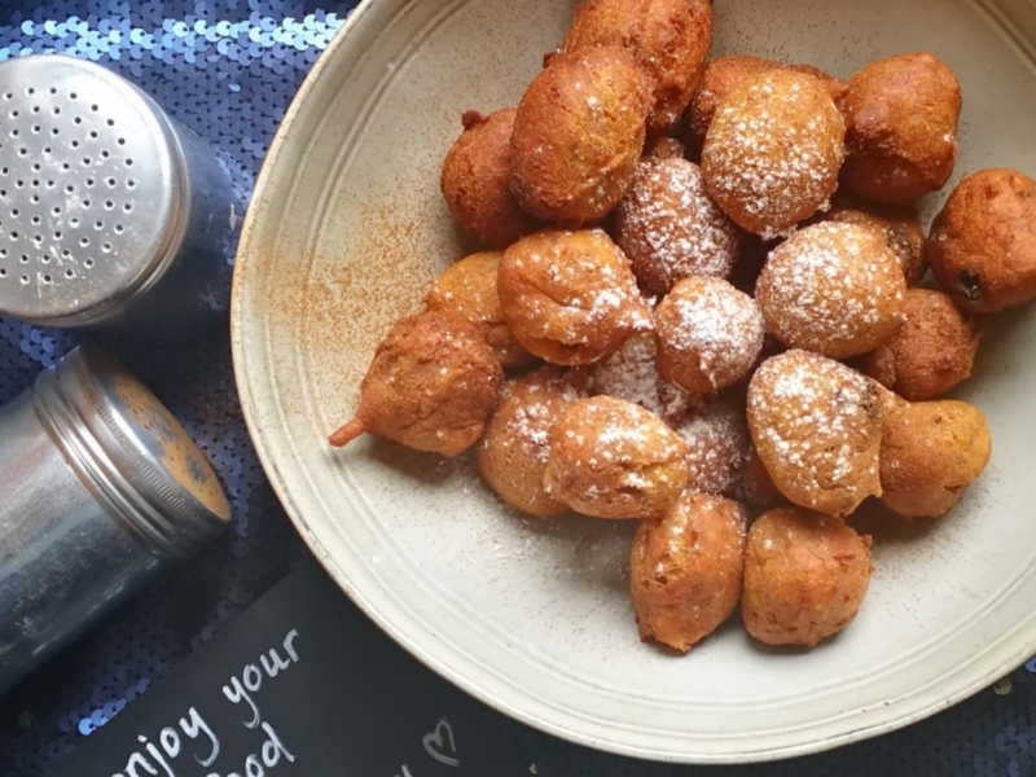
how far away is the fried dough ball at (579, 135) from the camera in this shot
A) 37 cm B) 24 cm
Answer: A
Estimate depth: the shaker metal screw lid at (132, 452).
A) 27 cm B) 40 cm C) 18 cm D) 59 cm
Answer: B
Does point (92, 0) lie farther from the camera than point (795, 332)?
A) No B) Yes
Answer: B
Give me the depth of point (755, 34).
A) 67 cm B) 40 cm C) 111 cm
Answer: B
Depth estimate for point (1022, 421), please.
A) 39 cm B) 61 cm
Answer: A
